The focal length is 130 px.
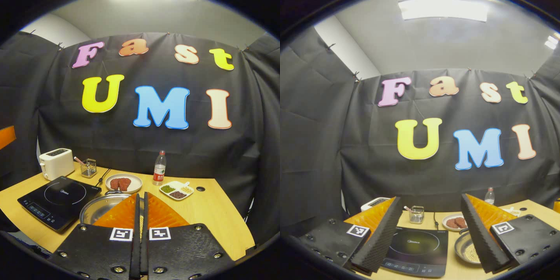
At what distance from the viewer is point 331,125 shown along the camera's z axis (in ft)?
2.81

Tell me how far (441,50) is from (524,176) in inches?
111.13

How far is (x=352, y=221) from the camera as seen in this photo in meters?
0.07

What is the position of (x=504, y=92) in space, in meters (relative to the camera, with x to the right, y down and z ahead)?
(0.799, -0.525, 0.912)

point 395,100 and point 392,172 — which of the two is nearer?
point 392,172

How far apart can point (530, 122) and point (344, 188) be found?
1.72 metres

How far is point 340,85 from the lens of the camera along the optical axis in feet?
3.08

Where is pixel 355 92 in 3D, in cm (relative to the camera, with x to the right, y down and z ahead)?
(-69.0, -58.0, 112.2)

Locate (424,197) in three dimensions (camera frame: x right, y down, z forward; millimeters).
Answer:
(25, 468, 819)

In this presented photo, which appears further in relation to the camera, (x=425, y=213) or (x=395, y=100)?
(x=395, y=100)

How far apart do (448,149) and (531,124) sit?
784 mm

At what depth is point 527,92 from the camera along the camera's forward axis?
0.83 meters

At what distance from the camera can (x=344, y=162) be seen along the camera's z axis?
927 mm

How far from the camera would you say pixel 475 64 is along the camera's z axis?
216.2 centimetres

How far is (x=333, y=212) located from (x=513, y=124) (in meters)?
1.65

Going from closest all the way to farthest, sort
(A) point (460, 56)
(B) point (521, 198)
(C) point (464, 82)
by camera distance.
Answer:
1. (B) point (521, 198)
2. (C) point (464, 82)
3. (A) point (460, 56)

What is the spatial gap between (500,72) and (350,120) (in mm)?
1645

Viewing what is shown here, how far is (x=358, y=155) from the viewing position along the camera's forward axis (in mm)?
945

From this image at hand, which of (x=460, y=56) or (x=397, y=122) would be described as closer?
(x=397, y=122)

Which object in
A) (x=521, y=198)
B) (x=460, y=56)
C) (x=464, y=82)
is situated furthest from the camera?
(x=460, y=56)

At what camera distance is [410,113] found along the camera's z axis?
99.6 centimetres

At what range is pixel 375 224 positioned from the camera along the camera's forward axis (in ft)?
0.26

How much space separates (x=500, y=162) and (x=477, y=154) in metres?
0.20
